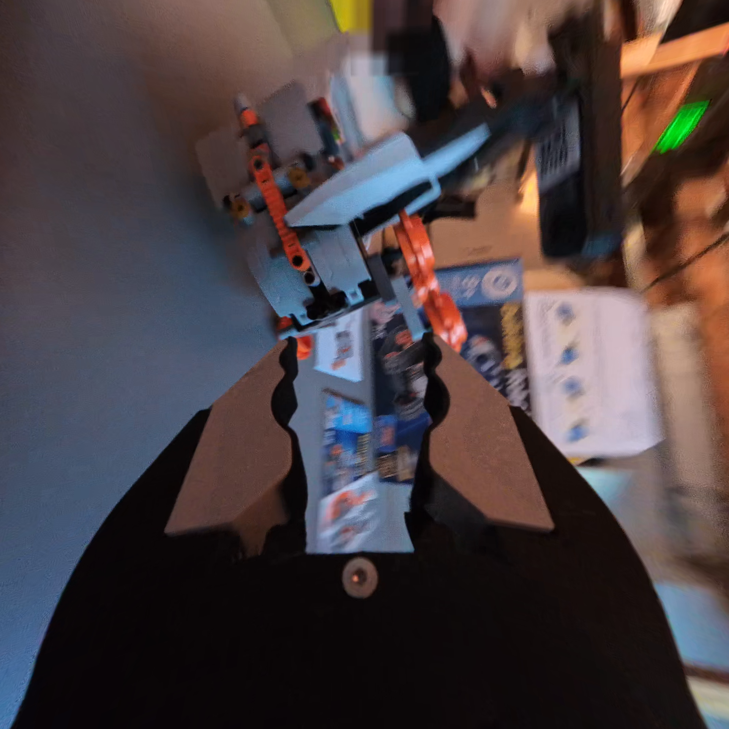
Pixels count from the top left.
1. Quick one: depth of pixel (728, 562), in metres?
It's about 3.137 metres away.
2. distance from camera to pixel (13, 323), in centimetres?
About 10.5 centimetres.
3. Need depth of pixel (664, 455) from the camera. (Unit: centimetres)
I'd estimate 348.7 centimetres.
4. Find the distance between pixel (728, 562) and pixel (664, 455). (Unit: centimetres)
The distance is about 109.7 centimetres.
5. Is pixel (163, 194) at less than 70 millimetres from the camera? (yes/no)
No.
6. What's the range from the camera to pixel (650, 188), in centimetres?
Maybe 396.1 centimetres.
